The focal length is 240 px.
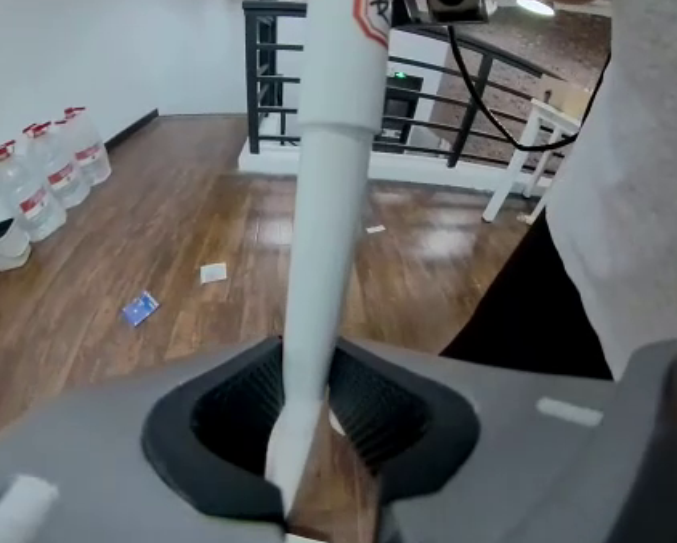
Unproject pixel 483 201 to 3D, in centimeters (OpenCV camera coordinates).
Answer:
(108.7, -46.9, 164.9)

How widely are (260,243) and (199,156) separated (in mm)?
1038

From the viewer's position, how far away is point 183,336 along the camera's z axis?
0.72 m

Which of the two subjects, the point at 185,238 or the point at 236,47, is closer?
the point at 185,238

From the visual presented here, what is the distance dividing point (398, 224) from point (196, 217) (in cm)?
106.7

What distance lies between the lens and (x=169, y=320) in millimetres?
741

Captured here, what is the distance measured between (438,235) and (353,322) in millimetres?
733

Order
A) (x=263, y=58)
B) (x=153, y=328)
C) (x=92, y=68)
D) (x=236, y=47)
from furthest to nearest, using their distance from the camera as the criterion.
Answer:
(x=236, y=47) > (x=263, y=58) > (x=92, y=68) > (x=153, y=328)

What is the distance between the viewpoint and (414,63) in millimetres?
1077

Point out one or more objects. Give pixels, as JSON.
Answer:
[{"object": "white broom handle", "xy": [324, 211]}]

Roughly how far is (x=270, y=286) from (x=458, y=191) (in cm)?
151.5

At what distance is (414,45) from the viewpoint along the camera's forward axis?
14.625 ft

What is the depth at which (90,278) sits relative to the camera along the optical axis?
725 mm

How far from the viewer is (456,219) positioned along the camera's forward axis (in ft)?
4.69

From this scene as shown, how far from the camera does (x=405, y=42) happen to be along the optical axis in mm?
4360

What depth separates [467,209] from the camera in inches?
60.33

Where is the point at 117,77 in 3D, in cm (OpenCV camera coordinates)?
(-187.2, -158.1, 111.9)
